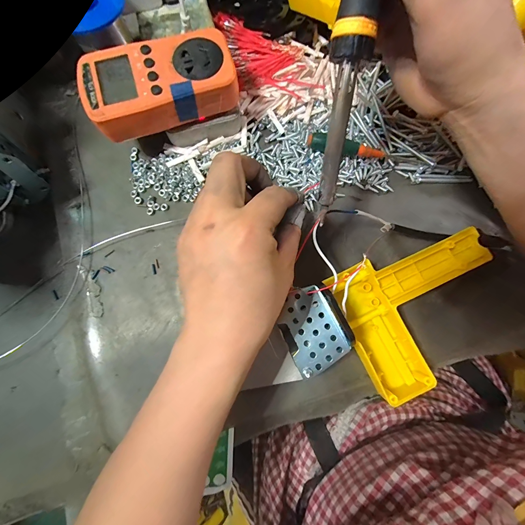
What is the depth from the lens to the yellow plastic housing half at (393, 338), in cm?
23.8
